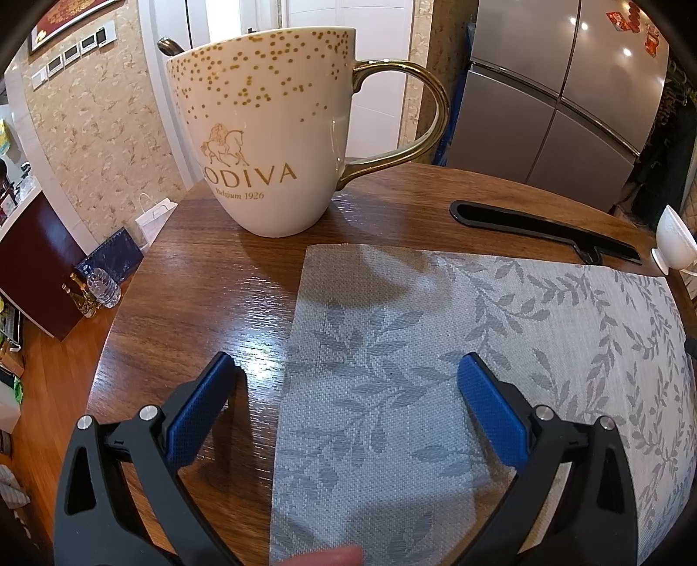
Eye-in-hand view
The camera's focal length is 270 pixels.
1. Please tell me the depth of the bench at pixel (183, 296) as seen from the camera. Reply in plain English.
The distance between the lens and the bench at pixel (183, 296) is 12.7 centimeters.
2. Tell me the distance from the viewpoint to the point at (503, 113). Reply in plain English.
From the viewpoint of this photo, the point at (503, 113) is 64.2 centimeters away.
3. Find the real distance, not the image one, between the grey leaf-patterned placemat at pixel (435, 348) and the bench at pixel (183, 296). Reply in plain English.
From the grey leaf-patterned placemat at pixel (435, 348) to the bench at pixel (183, 296) it is 13.2 centimeters.
